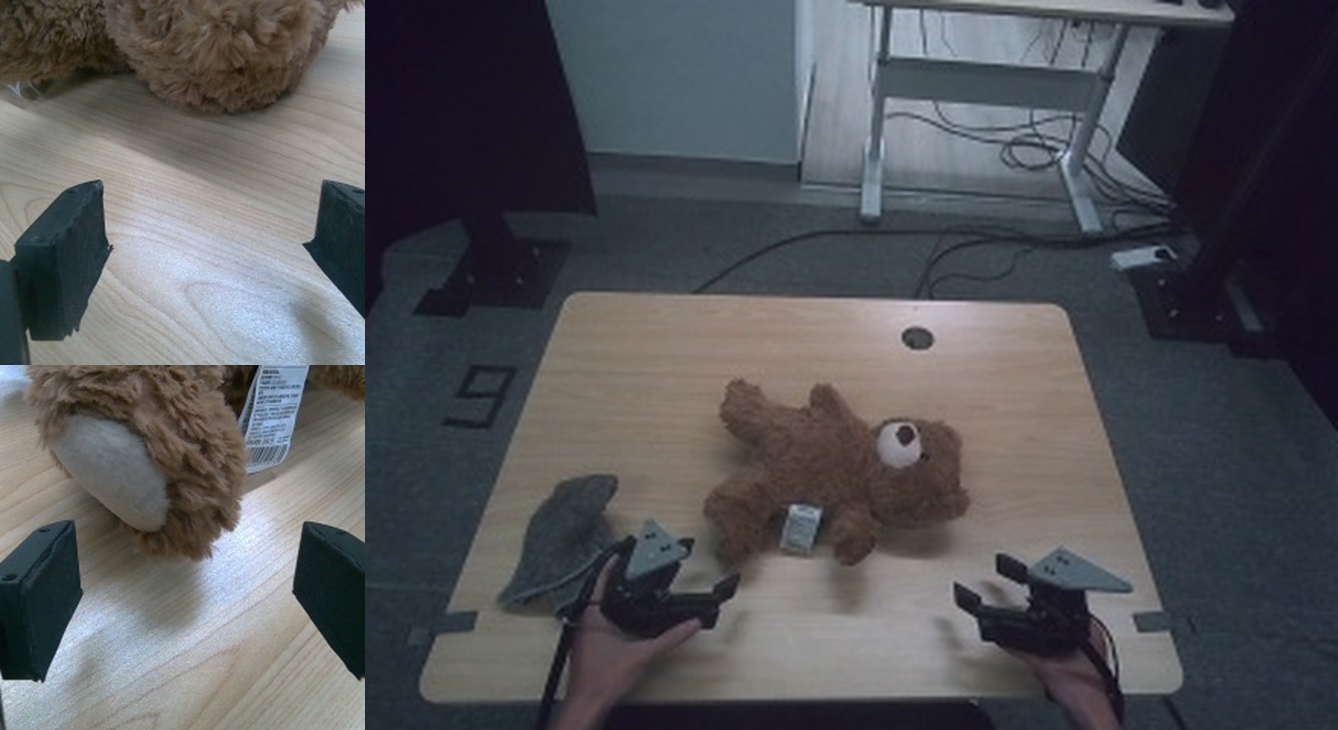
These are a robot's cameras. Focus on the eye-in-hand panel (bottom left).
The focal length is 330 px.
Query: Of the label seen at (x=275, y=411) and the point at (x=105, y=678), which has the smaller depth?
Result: the point at (x=105, y=678)
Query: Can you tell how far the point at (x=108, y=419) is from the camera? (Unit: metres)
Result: 0.095 metres
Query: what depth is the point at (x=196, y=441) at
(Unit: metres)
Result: 0.099 metres
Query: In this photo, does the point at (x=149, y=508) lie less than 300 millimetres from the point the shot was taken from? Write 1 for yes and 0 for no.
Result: 1
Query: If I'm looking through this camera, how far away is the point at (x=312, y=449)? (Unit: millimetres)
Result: 210 millimetres
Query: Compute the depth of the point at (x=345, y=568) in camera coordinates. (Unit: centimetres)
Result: 8.2 centimetres
